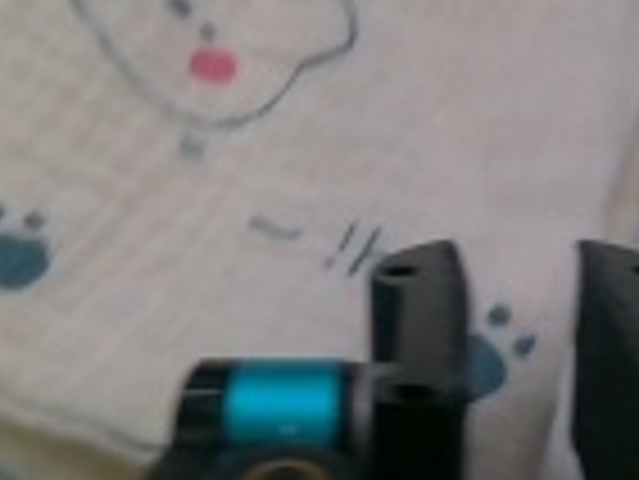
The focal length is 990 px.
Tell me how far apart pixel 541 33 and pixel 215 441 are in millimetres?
129

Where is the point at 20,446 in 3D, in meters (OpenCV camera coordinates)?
(-0.038, 0.026, 0.128)

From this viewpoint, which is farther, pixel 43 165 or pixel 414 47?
pixel 414 47

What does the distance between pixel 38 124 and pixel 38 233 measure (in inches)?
0.76

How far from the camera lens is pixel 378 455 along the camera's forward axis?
0.246 feet

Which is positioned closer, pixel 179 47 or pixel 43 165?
pixel 43 165

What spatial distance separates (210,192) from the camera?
15.7 centimetres

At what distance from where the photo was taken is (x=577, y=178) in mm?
162

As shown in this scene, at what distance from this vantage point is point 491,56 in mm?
181

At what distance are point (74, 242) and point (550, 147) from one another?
0.079 metres

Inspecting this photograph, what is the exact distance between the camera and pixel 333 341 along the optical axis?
132 mm

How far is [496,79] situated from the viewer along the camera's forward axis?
0.177 meters

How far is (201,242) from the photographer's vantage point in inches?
5.96

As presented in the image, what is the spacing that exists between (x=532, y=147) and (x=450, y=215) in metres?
0.023

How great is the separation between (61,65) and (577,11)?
9.7 centimetres

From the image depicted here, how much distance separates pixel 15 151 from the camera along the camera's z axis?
15.1cm

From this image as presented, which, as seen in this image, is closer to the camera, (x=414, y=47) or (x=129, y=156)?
(x=129, y=156)

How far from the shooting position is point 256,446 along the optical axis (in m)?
0.080

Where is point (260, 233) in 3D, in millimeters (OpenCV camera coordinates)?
(-9, -1, 154)

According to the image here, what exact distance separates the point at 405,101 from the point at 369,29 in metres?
0.018

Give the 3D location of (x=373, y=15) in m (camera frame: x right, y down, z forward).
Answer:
(0.011, -0.042, 0.184)
